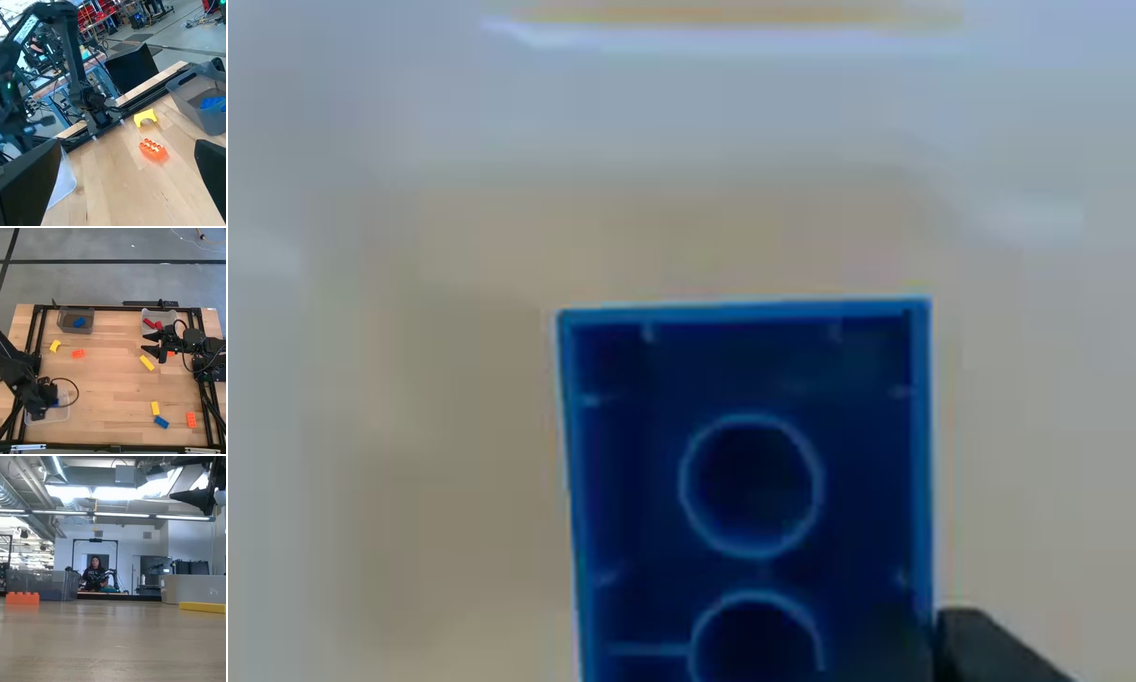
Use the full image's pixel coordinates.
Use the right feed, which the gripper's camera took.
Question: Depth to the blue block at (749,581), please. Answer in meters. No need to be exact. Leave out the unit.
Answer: 0.12

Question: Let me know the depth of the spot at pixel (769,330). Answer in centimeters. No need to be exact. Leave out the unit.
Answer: 12

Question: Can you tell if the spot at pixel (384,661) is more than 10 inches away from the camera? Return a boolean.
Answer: False

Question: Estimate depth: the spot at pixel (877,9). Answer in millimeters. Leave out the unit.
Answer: 221

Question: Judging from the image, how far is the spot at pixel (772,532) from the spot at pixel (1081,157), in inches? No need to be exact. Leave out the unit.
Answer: 6

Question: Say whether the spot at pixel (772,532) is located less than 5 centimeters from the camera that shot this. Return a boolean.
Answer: False

